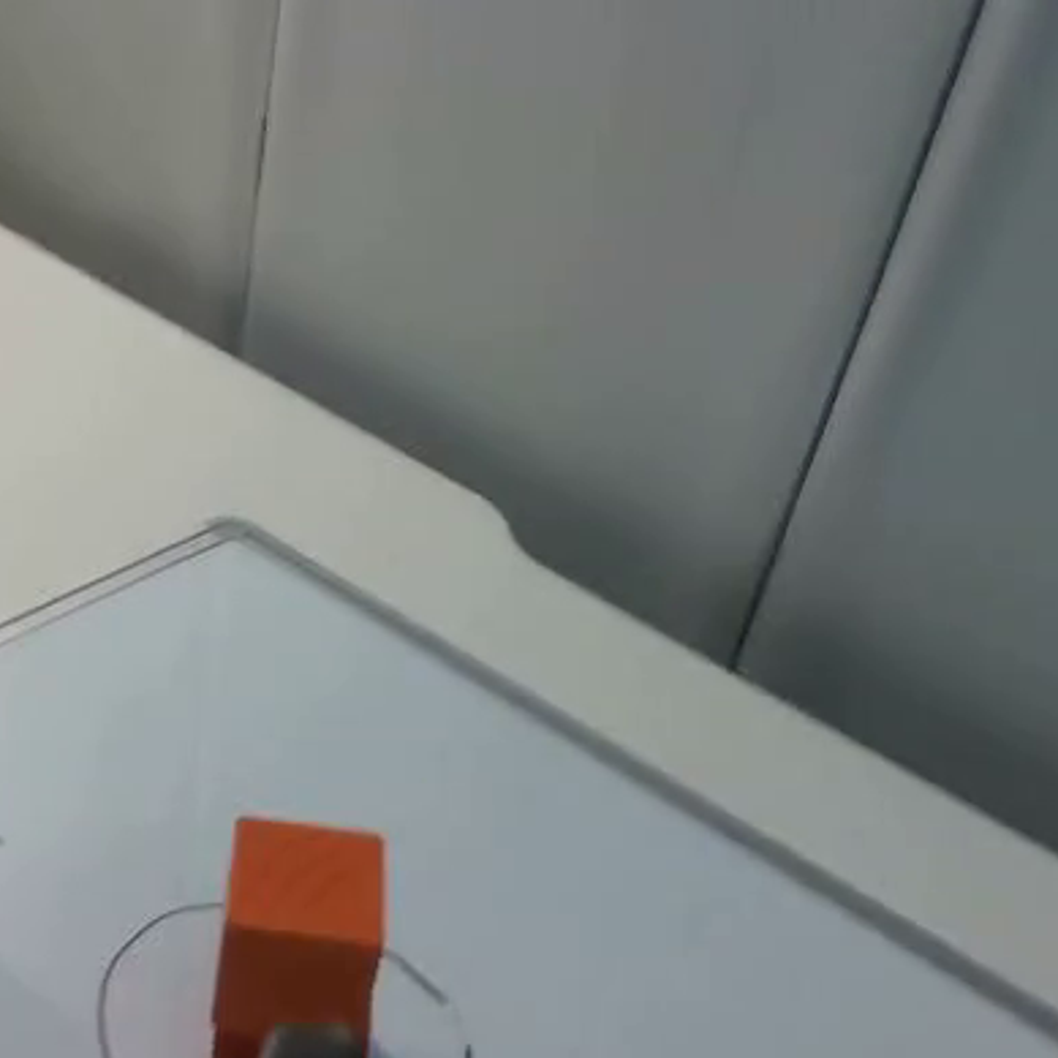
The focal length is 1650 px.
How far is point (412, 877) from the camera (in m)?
0.660
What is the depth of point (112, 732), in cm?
70.6
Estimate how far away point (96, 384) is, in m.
0.961
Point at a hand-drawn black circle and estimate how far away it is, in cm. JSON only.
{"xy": [431, 991], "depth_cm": 61.2}
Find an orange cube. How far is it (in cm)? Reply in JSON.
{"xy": [303, 936], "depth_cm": 49.4}
